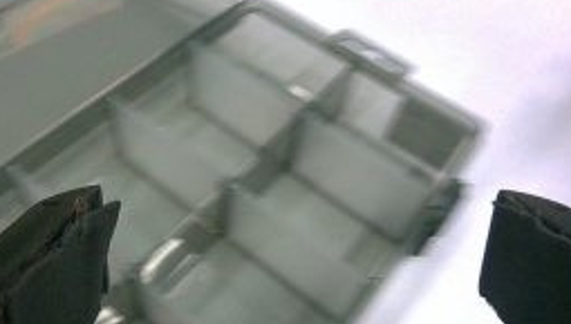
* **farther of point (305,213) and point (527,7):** Point (527,7).
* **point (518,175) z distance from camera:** 25.8 centimetres.
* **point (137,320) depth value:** 18.0 centimetres.
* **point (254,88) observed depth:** 21.8 centimetres.
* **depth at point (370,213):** 21.9 centimetres.
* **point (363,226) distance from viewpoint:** 22.3 centimetres.
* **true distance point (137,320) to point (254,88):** 11.0 centimetres.
